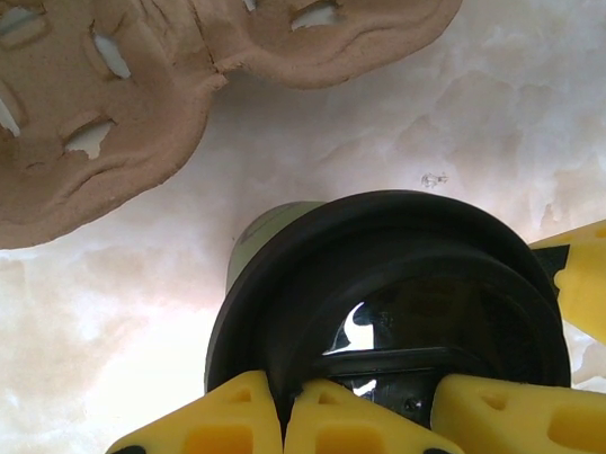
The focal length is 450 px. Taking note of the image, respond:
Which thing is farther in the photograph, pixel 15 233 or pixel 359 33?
pixel 359 33

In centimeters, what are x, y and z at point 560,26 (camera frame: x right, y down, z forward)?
(12.8, -10.0, 22.8)

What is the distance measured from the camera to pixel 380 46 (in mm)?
159

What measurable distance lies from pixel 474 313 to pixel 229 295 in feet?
0.176

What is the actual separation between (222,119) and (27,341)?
12.6cm

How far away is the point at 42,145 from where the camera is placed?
16.9 cm

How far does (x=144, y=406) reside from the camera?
0.199 metres

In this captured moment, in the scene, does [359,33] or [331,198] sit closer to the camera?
[359,33]

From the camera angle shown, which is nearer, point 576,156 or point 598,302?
point 598,302

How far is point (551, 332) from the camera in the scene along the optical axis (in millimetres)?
100

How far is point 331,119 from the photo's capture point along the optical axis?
20.3cm

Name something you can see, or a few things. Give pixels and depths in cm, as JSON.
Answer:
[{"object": "black lid", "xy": [379, 257], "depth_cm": 8.7}, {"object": "cup", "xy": [74, 89], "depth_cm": 17.0}]

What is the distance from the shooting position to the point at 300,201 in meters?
0.202

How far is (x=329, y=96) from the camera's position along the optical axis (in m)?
0.201

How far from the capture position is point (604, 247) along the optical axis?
0.449 ft

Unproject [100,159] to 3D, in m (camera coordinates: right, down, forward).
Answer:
(-0.066, -0.022, 0.141)

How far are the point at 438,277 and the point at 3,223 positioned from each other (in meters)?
0.129
